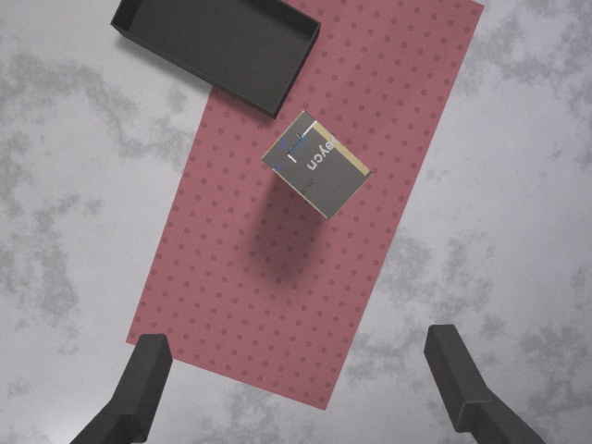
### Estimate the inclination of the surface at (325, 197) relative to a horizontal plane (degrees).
0°

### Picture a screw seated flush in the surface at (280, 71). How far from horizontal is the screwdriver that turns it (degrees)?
90°

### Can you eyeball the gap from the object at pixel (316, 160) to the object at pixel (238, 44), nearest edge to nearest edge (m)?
0.04 m

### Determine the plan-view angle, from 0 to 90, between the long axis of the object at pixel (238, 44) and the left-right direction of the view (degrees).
28°

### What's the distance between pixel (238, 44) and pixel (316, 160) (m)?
0.25 m

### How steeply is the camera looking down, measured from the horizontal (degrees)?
85°

